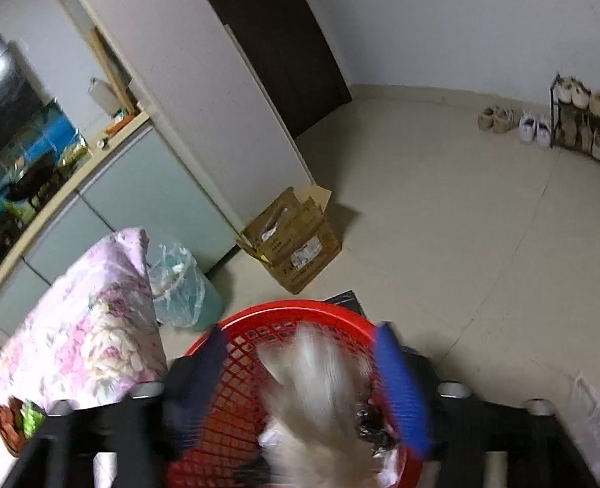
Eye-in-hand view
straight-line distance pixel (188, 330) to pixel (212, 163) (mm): 675
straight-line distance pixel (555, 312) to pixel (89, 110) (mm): 2083
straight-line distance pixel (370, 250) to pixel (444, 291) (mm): 325
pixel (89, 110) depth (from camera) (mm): 1224
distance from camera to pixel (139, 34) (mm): 643
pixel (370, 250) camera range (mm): 1110
